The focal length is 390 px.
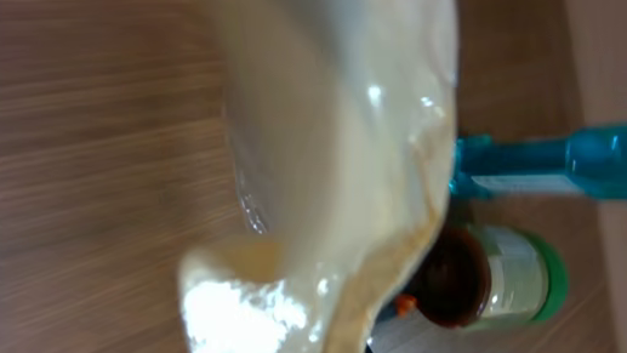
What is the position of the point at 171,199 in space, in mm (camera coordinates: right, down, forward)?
(-70, 11, 193)

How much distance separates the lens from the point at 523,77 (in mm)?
343

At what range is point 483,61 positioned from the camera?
31.5 centimetres

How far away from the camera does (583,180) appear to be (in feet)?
0.605

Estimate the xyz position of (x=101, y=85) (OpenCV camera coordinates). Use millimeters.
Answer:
(-97, -42, 179)

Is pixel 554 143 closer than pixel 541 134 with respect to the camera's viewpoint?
Yes

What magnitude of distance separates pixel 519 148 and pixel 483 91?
0.375 ft

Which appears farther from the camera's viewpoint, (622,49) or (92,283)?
(622,49)

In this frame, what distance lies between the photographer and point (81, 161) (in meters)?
0.174

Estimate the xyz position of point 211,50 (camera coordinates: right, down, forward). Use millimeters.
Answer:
(-53, -66, 206)

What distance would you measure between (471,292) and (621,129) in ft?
0.366

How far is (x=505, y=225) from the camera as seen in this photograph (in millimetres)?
324

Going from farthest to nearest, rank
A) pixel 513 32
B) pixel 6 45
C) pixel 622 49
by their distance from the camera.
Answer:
pixel 622 49, pixel 513 32, pixel 6 45

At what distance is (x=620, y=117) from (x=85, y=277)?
495 mm

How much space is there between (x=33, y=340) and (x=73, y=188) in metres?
0.066

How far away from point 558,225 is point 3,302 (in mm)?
414

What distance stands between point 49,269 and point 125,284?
0.105 feet

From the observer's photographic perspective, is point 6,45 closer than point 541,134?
Yes

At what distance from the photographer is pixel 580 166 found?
0.185 meters

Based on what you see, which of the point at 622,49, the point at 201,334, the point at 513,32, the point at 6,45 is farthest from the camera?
the point at 622,49

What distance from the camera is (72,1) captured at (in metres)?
0.175

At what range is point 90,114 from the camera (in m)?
0.177

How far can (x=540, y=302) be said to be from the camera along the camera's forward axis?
0.788 feet
